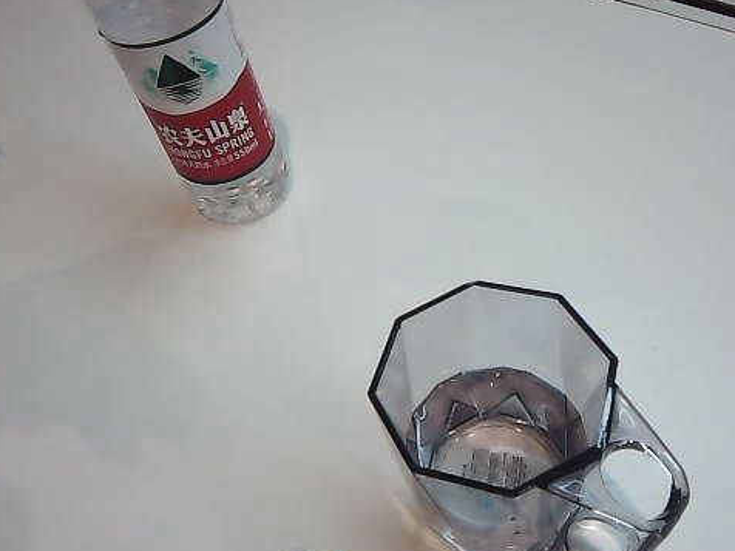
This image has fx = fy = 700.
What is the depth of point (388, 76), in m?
0.495
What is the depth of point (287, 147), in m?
0.466
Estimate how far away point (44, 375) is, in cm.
38.2
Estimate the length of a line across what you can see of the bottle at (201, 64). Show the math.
Physical size ~ 5.9 cm
Endpoints: (134, 92), (243, 48)
Size in pixels = sqrt((243 - 134)**2 + (92 - 48)**2) = 118 px
